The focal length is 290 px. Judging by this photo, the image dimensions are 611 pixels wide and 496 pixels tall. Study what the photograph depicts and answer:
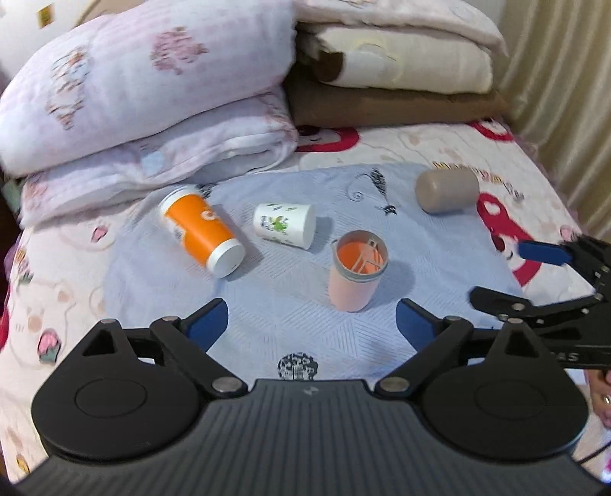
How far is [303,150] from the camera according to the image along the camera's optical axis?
0.596 m

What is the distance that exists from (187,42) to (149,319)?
0.407 metres

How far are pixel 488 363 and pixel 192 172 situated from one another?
20.73 inches

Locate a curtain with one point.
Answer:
(565,76)

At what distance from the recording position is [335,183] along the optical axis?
51.5 cm

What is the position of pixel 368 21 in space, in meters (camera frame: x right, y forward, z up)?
(0.120, 0.455, 0.449)

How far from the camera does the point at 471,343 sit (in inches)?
3.29

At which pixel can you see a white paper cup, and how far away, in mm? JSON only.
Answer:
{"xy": [285, 225], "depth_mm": 391}

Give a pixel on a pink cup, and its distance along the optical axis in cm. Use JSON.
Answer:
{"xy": [357, 273], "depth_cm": 28.4}

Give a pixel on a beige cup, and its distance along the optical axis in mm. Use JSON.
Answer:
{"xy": [447, 190], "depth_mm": 435}

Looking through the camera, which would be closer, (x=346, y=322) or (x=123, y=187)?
(x=346, y=322)

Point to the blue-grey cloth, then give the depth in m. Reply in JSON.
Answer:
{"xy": [267, 305], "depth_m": 0.378}

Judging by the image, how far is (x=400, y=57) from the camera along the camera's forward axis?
0.500m

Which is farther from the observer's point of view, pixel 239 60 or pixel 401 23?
pixel 401 23

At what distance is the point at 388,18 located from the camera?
17.72 inches

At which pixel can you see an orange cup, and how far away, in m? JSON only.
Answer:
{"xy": [202, 231], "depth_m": 0.370}

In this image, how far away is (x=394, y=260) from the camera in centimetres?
42.5

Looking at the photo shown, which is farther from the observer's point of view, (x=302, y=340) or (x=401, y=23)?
(x=401, y=23)

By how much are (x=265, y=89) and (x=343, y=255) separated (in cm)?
34.2

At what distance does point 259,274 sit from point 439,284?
27.0 cm

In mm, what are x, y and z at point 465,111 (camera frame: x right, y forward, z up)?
(425, 643, 347)

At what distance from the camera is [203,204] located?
401 millimetres

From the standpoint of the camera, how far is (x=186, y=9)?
1.000ft
